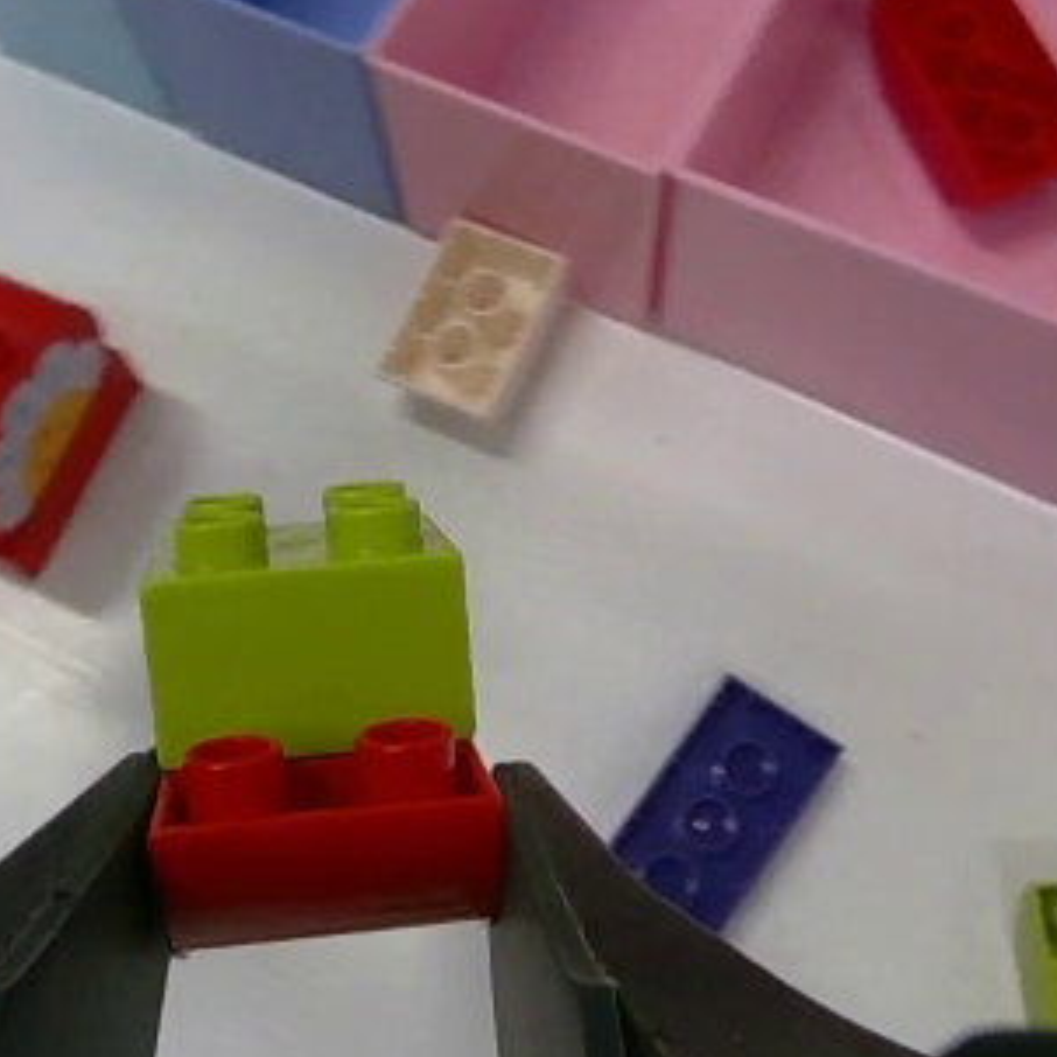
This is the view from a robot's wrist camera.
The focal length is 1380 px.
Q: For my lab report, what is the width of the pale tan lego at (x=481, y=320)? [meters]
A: Close to 0.03 m.
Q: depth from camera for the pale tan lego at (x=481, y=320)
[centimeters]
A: Somewhere near 34 cm.
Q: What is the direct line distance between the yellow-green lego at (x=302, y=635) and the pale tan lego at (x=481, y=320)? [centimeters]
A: ~23 cm
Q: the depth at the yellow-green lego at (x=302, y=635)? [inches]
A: The depth is 5 in.
